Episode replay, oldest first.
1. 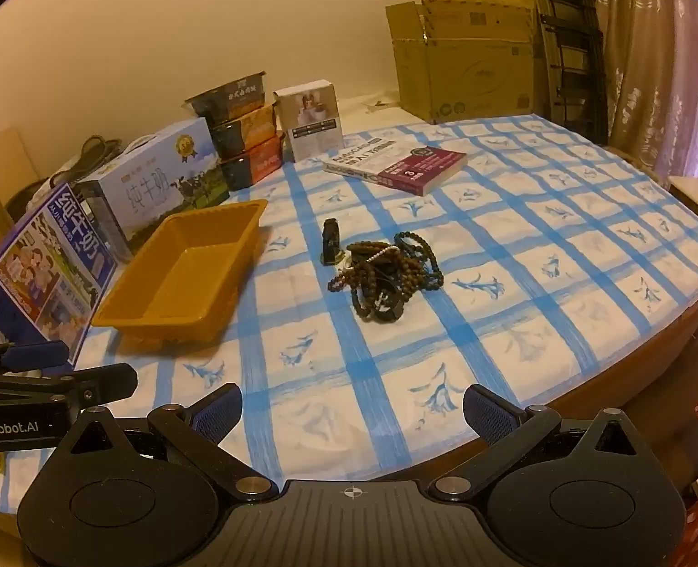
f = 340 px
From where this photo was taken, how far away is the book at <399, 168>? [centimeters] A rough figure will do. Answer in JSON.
{"estimate_cm": 65}
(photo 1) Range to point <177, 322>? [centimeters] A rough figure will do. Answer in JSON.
{"estimate_cm": 35}
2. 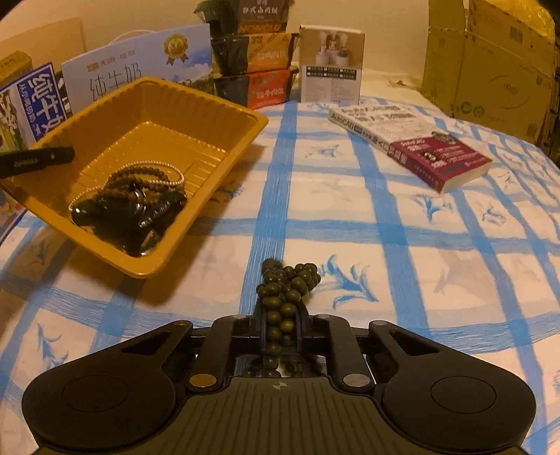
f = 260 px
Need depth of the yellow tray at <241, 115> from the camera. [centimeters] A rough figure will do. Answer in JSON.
{"estimate_cm": 32}
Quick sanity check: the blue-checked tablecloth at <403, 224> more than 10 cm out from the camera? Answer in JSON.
{"estimate": true}
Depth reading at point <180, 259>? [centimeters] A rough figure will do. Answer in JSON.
{"estimate_cm": 22}
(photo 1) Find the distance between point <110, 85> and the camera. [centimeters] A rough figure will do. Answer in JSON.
{"estimate_cm": 95}
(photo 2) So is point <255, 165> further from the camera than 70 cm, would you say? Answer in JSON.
{"estimate": false}
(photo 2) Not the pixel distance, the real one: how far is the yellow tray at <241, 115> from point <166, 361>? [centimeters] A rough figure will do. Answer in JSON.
{"estimate_cm": 33}
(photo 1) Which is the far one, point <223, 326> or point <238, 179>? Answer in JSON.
{"estimate": "point <238, 179>"}
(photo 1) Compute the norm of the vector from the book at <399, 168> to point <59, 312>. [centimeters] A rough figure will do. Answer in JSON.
{"estimate_cm": 68}
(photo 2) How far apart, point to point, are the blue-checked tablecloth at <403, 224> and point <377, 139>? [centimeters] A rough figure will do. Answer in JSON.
{"estimate_cm": 18}
